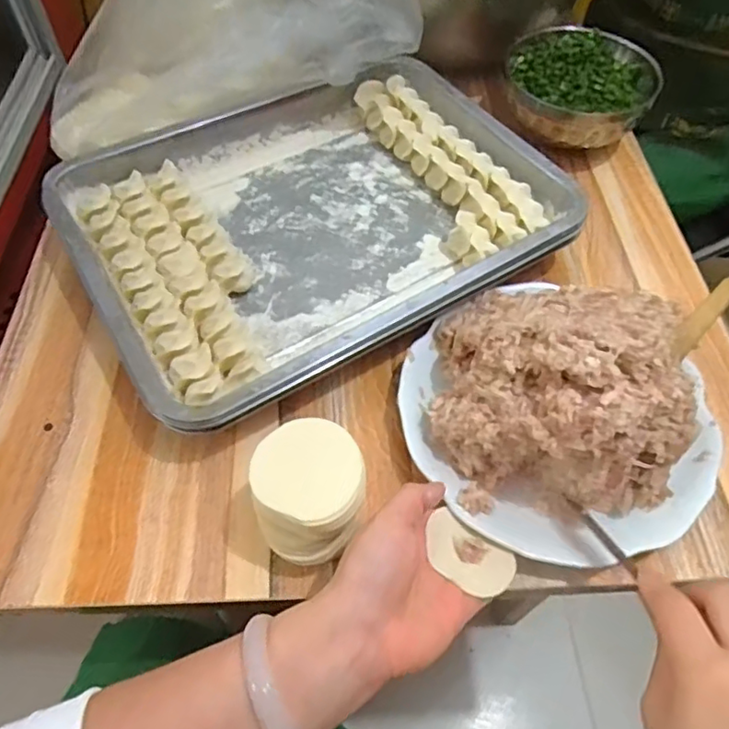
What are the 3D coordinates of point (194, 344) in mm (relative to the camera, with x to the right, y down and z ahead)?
(-123, -14, 433)

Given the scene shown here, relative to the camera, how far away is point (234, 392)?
0.40 metres

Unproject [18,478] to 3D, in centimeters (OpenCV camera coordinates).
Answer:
(-24.7, 8.1, 42.6)

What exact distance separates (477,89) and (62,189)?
0.45 meters

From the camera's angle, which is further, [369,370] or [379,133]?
[379,133]

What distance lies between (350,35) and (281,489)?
42.4 centimetres

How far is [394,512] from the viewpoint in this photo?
325 mm

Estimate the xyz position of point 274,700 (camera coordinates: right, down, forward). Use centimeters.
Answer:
(-4.2, 15.7, 27.8)

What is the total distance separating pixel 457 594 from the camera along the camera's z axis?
34.3 cm

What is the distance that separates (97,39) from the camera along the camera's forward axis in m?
0.58

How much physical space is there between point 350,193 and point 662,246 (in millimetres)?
291

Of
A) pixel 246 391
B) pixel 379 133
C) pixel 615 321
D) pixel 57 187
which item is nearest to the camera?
pixel 615 321

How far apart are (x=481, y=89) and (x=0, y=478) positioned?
0.61 metres

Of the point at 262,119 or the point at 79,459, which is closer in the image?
the point at 79,459

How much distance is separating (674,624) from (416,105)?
0.49m

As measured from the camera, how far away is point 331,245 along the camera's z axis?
52.0 centimetres

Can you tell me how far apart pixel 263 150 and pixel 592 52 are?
0.35 metres

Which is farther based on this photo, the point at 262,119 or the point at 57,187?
the point at 262,119

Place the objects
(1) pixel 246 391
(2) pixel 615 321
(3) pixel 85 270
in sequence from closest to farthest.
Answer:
1. (2) pixel 615 321
2. (1) pixel 246 391
3. (3) pixel 85 270

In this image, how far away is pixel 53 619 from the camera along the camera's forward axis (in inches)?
44.23

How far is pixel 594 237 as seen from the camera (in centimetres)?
55.7

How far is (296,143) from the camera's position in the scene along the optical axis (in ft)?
1.95

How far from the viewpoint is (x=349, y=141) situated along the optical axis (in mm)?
597
